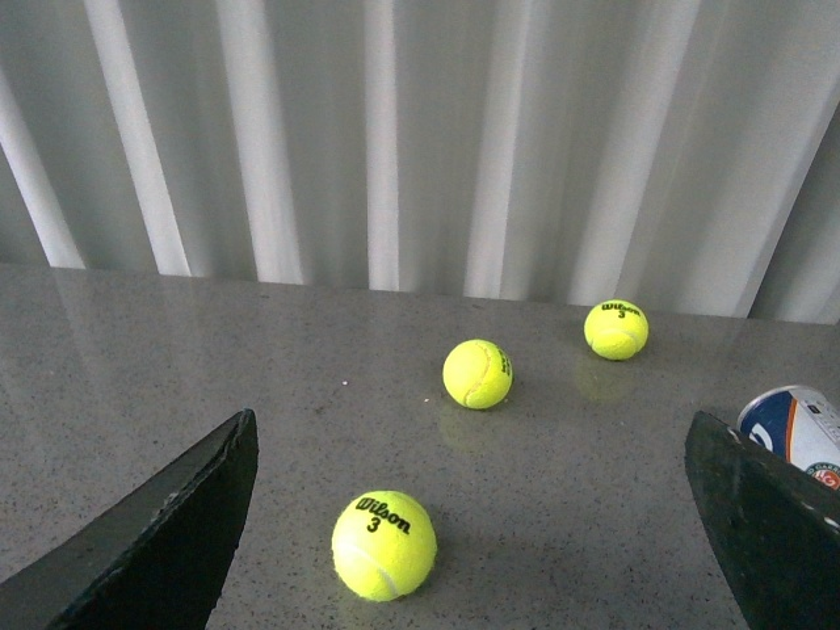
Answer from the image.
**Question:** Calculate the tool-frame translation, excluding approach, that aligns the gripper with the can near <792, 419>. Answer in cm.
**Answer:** Move 25.1 cm right and 17.0 cm down.

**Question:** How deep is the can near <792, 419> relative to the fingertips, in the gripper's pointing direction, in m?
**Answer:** Approximately 0.202 m.

